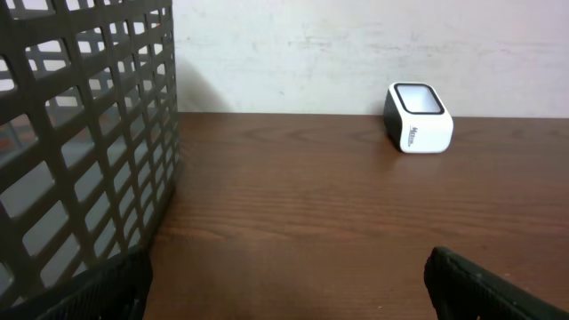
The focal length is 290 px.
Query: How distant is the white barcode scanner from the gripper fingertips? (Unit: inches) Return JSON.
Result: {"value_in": 17.4}
